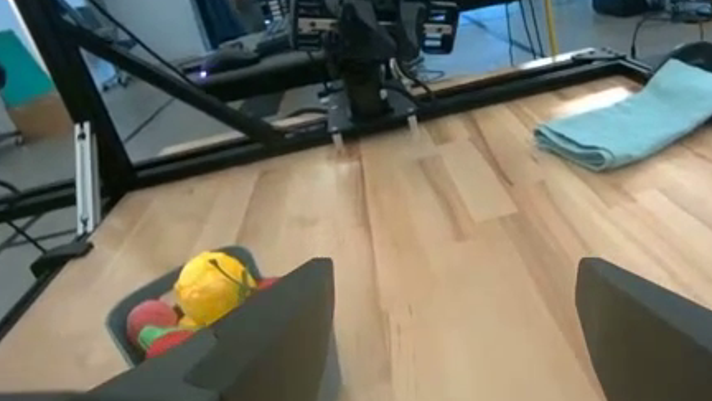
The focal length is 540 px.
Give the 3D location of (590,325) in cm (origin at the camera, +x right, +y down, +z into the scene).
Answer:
(4.4, 2.3, 9.6)

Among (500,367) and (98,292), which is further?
(98,292)

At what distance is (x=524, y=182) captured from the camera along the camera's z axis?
20.29 inches

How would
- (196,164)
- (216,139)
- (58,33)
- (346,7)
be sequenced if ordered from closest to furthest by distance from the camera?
(346,7)
(58,33)
(196,164)
(216,139)

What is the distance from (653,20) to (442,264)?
4762 millimetres

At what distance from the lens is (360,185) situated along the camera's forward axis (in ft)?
2.004

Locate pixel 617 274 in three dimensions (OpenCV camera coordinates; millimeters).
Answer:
(47, 13, 92)

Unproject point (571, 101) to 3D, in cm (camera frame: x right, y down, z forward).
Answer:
(28.8, -13.2, 68.3)

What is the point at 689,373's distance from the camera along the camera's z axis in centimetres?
6.7

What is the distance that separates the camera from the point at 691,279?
0.337 m

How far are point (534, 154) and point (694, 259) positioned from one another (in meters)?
0.238

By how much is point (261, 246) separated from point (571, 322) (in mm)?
310

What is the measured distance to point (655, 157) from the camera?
19.35 inches

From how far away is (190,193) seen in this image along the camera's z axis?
719 millimetres

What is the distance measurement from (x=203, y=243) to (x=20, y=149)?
191.38 inches

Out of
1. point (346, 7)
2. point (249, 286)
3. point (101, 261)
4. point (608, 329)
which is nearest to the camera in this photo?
point (608, 329)

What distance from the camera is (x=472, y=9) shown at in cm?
101.6

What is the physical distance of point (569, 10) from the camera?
507.5 centimetres

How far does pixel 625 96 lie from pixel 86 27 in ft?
2.276

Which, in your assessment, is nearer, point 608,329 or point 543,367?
point 608,329

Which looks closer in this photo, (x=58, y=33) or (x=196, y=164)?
(x=58, y=33)

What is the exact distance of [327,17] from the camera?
546 mm

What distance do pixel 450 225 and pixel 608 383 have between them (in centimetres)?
39.4
